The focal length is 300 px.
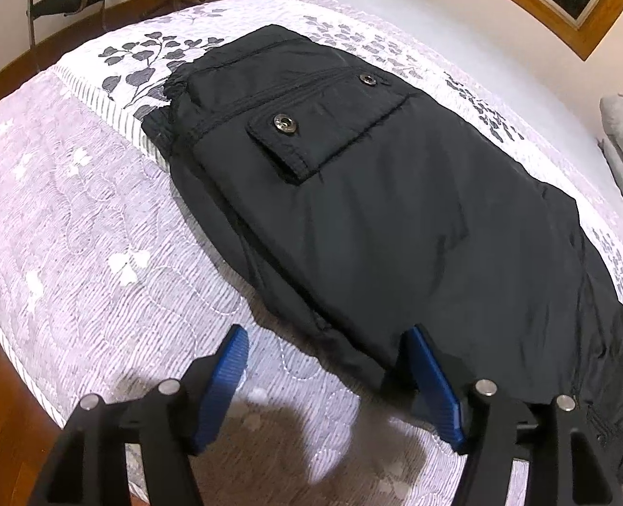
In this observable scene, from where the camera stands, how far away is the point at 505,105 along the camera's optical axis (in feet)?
1.575

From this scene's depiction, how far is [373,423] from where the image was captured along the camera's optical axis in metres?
0.121

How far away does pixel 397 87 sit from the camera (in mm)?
176

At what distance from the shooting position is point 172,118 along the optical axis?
13.4 centimetres

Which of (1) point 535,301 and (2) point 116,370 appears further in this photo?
(1) point 535,301

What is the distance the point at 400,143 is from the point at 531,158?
36.9 centimetres

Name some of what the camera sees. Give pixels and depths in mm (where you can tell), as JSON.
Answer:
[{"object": "bed", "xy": [62, 230]}, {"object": "black pants", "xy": [398, 211], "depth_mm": 134}]

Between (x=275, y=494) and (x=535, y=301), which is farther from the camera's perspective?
(x=535, y=301)

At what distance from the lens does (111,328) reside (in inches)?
4.25

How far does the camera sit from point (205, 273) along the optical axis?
13.4cm

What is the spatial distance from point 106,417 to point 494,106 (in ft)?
2.082

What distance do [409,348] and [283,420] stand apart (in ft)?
0.204

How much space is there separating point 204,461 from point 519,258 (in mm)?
202

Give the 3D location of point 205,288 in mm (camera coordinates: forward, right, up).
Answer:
(131, -49, -16)

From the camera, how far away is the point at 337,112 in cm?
14.4

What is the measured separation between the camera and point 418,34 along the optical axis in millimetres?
544

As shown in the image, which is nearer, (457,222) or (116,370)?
(116,370)

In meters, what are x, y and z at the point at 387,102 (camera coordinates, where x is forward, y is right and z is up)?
(0.162, 0.046, 0.094)
